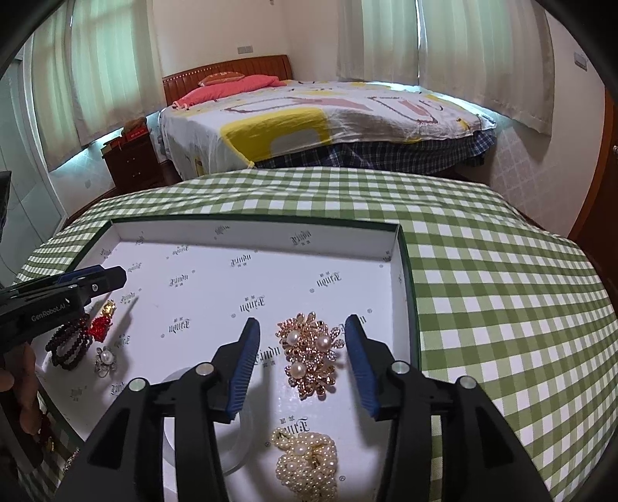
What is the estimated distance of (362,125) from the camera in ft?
1.560

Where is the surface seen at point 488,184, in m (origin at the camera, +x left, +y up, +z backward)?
(-1.177, 0.507, -1.072)

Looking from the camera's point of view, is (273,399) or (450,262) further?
(450,262)

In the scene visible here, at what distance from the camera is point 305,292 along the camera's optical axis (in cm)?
17.2

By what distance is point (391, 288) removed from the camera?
16.7 centimetres

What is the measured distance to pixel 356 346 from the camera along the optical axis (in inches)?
3.83

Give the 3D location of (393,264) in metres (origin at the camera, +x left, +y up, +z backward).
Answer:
(-0.072, 0.001, -0.174)

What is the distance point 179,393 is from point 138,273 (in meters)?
0.191

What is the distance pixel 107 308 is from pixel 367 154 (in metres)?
0.590

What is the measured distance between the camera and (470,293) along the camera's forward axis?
0.157 m

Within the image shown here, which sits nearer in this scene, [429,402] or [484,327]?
[429,402]

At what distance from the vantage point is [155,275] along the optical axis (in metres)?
0.197

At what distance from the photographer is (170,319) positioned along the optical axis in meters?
0.162

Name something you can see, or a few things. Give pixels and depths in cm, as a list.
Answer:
- pearl brooch [309,353]: 12.7 cm
- box lid [402,294]: 14.0 cm

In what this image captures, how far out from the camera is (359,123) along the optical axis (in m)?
0.468

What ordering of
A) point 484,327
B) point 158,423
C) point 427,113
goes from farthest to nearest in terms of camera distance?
point 427,113 → point 484,327 → point 158,423

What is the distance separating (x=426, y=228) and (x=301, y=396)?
189mm

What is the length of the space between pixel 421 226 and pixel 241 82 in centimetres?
209.5
